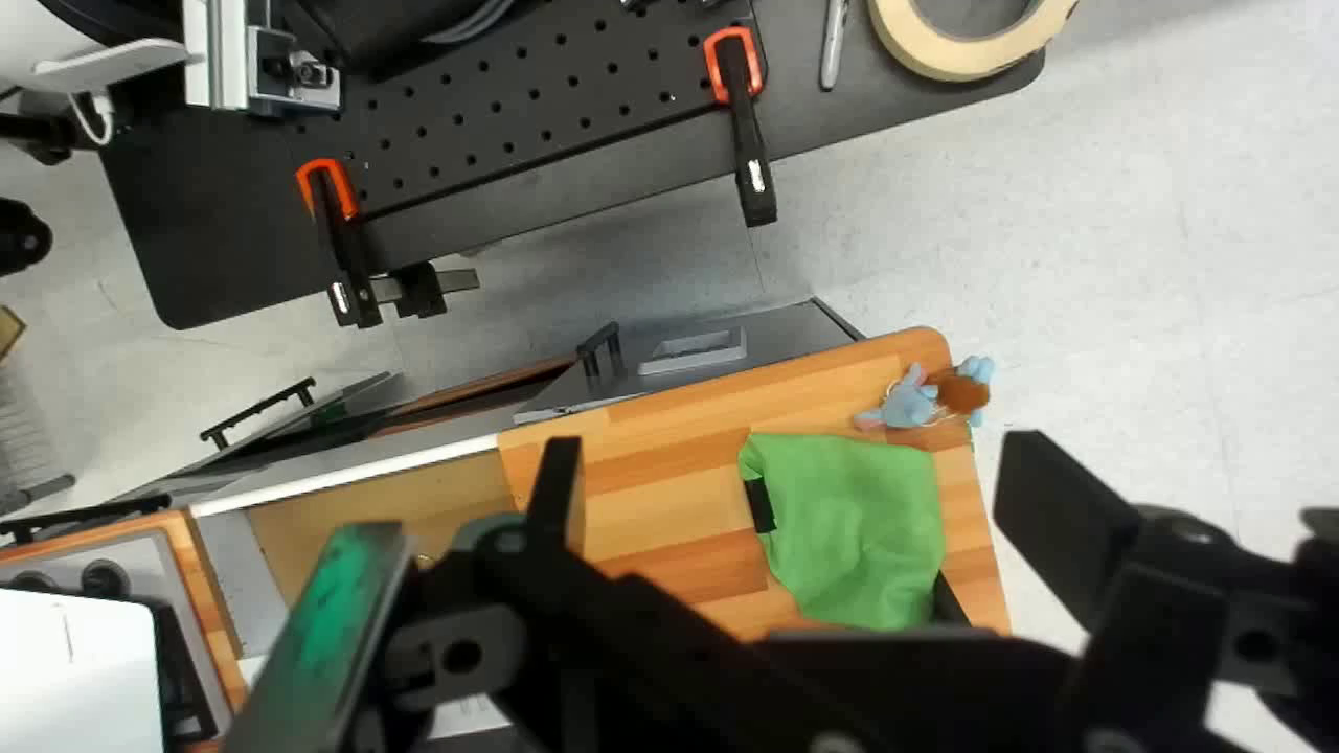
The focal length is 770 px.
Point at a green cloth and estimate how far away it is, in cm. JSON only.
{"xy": [853, 547], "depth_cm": 65.0}
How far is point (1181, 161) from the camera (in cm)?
113.7
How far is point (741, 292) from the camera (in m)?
1.216
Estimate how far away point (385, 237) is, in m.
0.510
